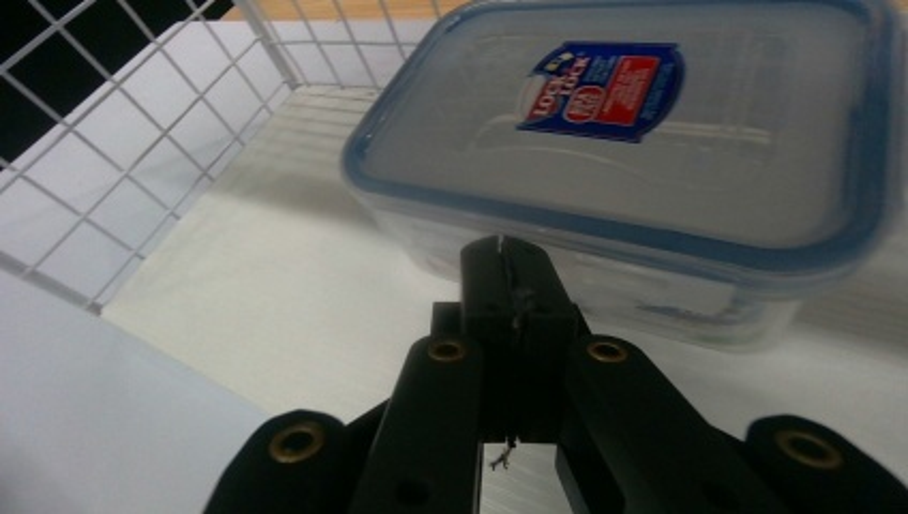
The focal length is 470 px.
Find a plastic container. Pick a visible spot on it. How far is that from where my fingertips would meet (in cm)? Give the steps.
Where the fingertips would meet: pixel (490, 283), depth ≈ 11.2 cm
Plastic container: pixel (630, 138), depth ≈ 10.0 cm
Forward = object depth - fingertip depth = 10.0 - 11.2 = -1.2 cm
Right of the fingertips ≈ 2.9 cm
Down from the fingertips ≈ -3.2 cm
Total distance = √(forward² + right² + down²) = √((-1.2)² + 2.9² + (-3.2)²) = 4.5 cm
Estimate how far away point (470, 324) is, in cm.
7.7
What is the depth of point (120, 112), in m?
0.352
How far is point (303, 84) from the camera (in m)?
0.261
